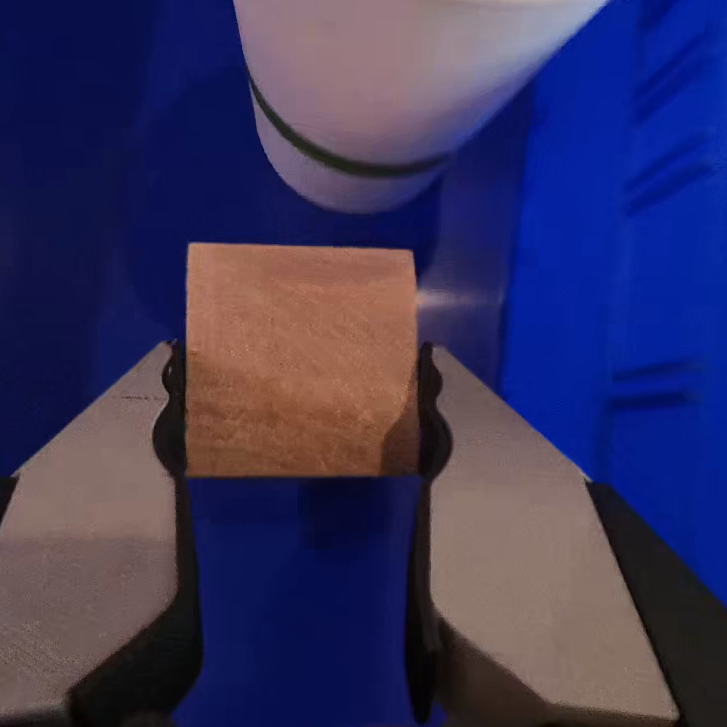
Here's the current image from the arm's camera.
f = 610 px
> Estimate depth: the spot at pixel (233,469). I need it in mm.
124 mm
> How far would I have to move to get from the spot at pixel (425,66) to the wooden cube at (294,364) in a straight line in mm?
61 mm
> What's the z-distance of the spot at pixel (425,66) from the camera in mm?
109 mm
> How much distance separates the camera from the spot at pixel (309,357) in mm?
132 mm
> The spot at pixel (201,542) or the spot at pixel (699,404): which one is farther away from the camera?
The spot at pixel (201,542)
